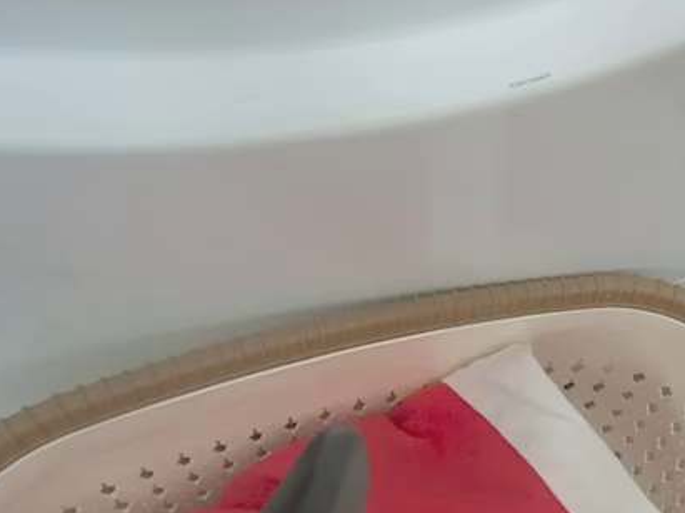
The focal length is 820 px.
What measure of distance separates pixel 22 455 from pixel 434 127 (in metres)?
0.15

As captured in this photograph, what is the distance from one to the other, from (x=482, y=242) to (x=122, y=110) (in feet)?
0.39

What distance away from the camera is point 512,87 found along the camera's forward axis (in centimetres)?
20.5

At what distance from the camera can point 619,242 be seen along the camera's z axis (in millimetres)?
283

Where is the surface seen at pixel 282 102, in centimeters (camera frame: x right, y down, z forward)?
(-1.3, -3.6, 20.5)

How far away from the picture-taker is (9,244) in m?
0.24

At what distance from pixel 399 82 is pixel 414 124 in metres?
0.01

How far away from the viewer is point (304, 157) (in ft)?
0.72

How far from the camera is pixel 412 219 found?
252 mm

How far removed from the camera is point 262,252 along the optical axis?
0.26 m

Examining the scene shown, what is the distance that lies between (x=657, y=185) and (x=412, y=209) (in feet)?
0.27

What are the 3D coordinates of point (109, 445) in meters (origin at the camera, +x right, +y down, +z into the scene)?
(-0.070, 0.059, 0.273)

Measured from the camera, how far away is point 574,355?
1.010 feet

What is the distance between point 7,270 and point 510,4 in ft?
0.50

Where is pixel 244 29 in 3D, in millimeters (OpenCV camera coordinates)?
(-21, -52, 201)

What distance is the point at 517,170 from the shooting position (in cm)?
23.7

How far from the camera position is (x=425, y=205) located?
0.25 metres

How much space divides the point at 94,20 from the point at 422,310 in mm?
130
